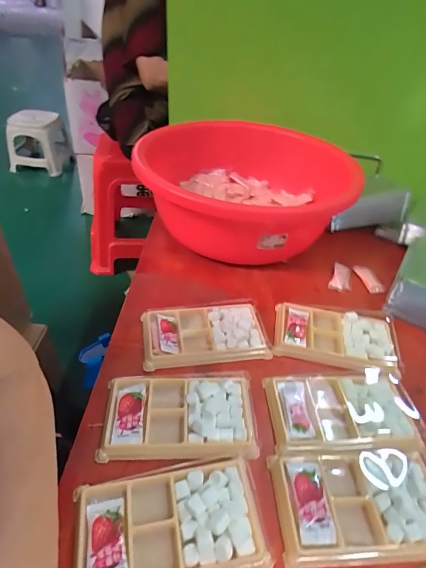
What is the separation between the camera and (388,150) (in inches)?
23.40

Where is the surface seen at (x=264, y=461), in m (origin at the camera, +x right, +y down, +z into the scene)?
(0.046, 0.156, 0.322)

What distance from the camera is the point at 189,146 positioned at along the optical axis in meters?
0.651

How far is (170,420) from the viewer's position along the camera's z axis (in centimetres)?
34.2

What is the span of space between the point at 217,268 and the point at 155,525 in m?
0.322

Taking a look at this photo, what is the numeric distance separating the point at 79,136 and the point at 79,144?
1.38 inches

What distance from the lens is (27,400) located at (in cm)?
24.6

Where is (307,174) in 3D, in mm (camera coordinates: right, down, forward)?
(157, -183, 611)

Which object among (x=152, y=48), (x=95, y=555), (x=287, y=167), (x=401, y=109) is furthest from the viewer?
(x=152, y=48)

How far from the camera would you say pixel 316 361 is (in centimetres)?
40.2

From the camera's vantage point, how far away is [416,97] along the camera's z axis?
1.552 feet

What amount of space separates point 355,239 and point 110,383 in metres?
0.424

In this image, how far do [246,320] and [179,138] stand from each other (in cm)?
36.7

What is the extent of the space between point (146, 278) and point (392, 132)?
423mm

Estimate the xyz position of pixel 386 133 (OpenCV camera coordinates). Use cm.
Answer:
(25.9, -22.5, 54.7)

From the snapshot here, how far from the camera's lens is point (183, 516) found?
0.903 ft

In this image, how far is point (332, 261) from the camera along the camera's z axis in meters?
0.559

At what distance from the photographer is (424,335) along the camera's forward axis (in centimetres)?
44.0

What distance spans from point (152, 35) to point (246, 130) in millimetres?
527

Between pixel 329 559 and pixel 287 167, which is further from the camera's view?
pixel 287 167

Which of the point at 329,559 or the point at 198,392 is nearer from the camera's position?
the point at 329,559

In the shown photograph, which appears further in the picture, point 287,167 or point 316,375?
point 287,167

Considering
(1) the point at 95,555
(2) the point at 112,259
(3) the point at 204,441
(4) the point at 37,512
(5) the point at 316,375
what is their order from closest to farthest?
(4) the point at 37,512, (1) the point at 95,555, (3) the point at 204,441, (5) the point at 316,375, (2) the point at 112,259
